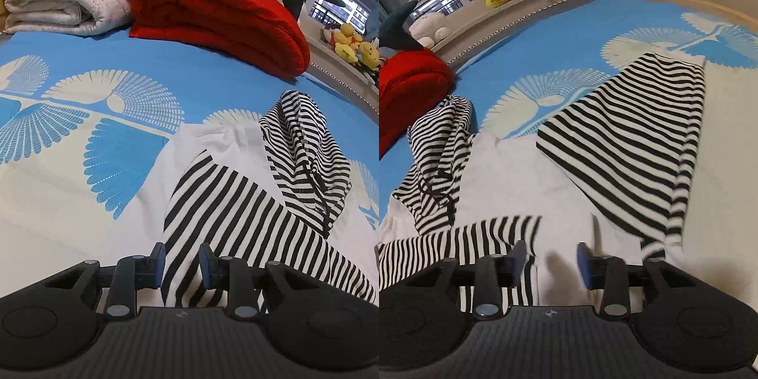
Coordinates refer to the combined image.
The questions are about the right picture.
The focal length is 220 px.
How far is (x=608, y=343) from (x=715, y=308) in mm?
38

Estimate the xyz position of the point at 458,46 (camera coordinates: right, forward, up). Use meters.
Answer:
(-0.559, 0.860, 0.767)

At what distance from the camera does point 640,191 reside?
0.21m

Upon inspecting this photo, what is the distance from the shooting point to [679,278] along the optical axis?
76 millimetres

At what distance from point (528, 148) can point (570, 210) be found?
0.12m

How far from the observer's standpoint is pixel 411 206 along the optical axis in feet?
1.13

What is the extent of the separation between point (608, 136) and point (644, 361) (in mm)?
246

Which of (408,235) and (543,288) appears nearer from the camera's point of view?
(543,288)

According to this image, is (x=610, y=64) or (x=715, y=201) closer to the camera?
(x=715, y=201)

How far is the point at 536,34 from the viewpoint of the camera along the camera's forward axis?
0.63 meters

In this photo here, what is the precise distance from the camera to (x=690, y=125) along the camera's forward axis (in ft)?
0.79

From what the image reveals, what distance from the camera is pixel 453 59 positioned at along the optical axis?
89.2cm

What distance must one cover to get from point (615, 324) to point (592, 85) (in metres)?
0.38

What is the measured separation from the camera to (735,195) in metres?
0.18

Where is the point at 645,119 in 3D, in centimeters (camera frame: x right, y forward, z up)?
(10.0, 26.1, 9.0)

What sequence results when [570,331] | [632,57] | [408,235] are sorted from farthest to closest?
[632,57]
[408,235]
[570,331]

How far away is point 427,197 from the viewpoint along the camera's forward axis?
32.2cm
